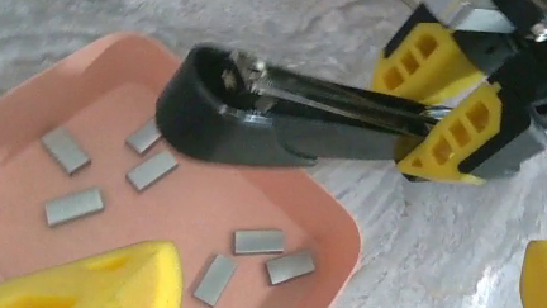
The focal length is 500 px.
Input: Is the closest approach of the TCP's axis to the stapler near column 275, row 121 within 0.37 inches? Reply YES or NO.
Output: NO
Input: Is the closest approach of the TCP's axis to the staples near column 152, row 170 within 2 inches? Reply YES or NO.
Output: NO
Input: Tell me the distance from the viewpoint to the stapler near column 275, row 121.
Output: 5.6 inches
Input: What forward distance along the approach axis separates the fingertips from the staples near column 152, row 170?
Output: 6.2 inches
